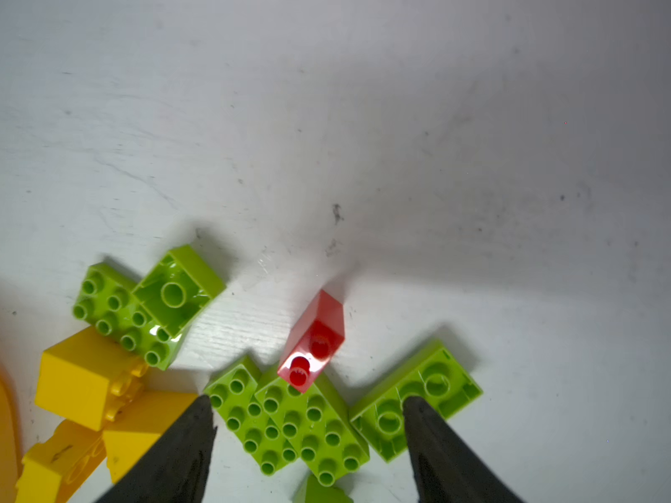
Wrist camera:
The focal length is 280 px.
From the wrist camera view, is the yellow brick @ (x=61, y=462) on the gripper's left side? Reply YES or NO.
YES
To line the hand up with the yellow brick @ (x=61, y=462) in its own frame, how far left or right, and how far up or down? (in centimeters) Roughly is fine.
left by 12 cm; down by 7 cm
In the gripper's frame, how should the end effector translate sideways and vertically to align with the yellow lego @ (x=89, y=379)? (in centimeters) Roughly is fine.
left by 11 cm; down by 4 cm
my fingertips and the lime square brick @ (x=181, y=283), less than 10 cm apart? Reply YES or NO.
YES
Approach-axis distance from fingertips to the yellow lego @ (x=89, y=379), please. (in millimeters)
41 mm
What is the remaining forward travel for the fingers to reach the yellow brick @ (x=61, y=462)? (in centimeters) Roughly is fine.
2 cm
